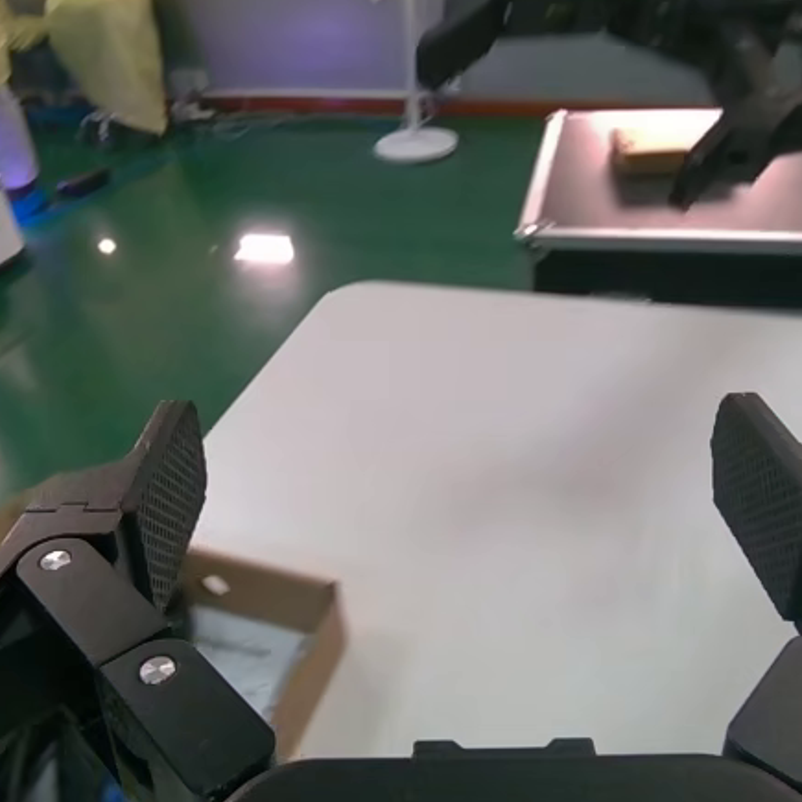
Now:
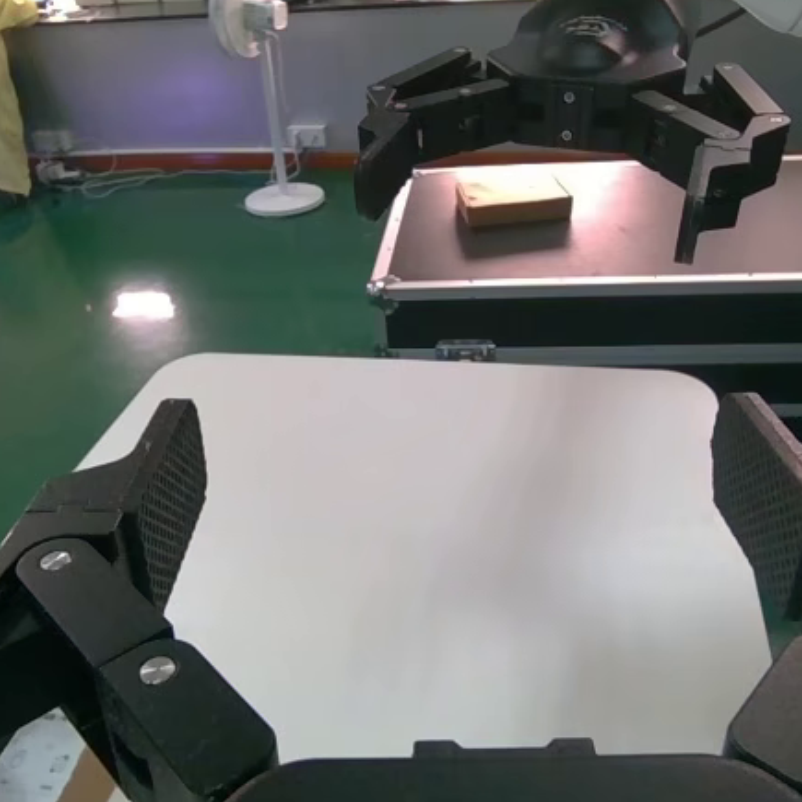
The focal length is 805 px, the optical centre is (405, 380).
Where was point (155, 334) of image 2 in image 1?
[284, 274]
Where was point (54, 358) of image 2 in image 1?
[186, 294]
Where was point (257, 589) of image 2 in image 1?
[445, 533]
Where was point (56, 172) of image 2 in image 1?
[190, 112]
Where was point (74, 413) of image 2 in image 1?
[204, 349]
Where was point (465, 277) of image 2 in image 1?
[620, 226]
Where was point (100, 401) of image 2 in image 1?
[231, 336]
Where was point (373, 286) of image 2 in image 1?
[521, 232]
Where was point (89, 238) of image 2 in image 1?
[221, 178]
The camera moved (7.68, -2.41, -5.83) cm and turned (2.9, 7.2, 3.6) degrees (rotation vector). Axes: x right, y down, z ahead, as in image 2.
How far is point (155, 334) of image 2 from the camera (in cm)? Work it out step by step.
Match in image 1: (284, 274)
Lens distortion: small
With the camera's turn undone = (284, 274) rotated by (-2.9, -7.2, -3.6) degrees = (174, 324)
Disparity in x = 174 - 155 = 19 px
Pixels from centre = 174 - 405 = -231 px
Depth = (focal length * move right - pixels from centre * move ahead) / disparity = (805 * 7.68 - (-231) * (-5.83)) / 19 = (6182.4 - 1346.73) / 19 = 4835.67 / 19 = 254.5 cm
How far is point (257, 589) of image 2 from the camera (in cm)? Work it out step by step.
Match in image 1: (445, 533)
Lens distortion: small
With the camera's turn undone = (445, 533) rotated by (-2.9, -7.2, -3.6) degrees = (355, 576)
Disparity in x = 355 - 257 = 98 px
Pixels from centre = 355 - 405 = -50 px
Depth = (focal length * move right - pixels from centre * move ahead) / disparity = (805 * 7.68 - (-50) * (-5.83)) / 98 = (6182.4 - 291.5) / 98 = 5890.9 / 98 = 60.1 cm
